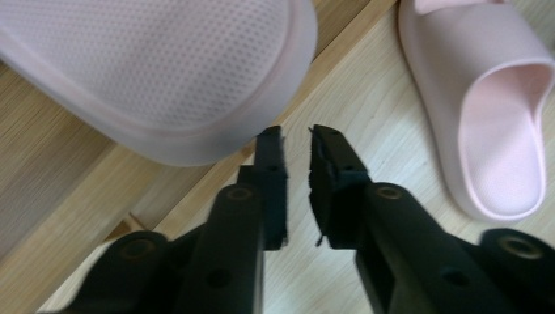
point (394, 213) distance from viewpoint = 68 millimeters
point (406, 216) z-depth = 68 millimeters
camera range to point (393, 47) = 308 millimeters
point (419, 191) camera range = 299 millimeters
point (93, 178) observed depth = 298 millimeters
